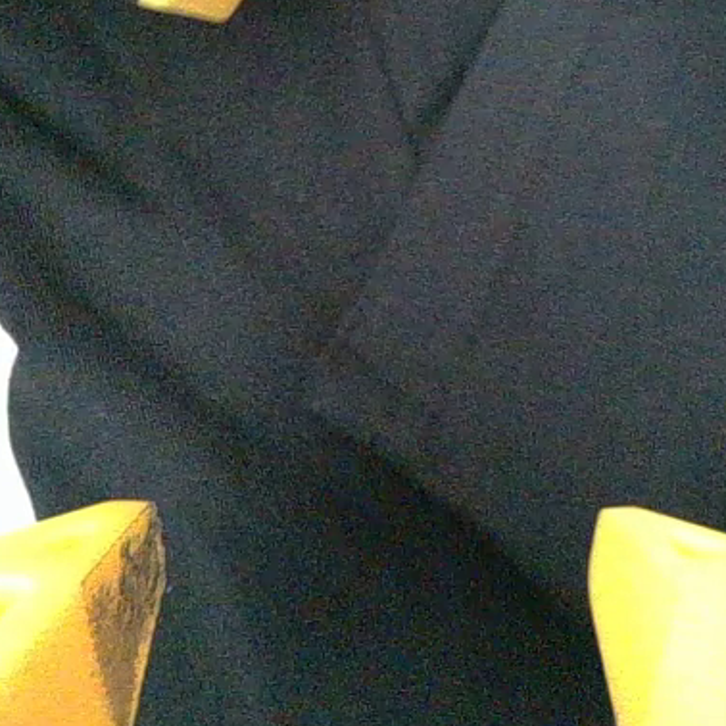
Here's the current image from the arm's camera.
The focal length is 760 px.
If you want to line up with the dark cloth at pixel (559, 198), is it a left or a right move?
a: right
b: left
a
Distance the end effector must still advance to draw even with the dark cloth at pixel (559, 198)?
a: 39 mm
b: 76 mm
b
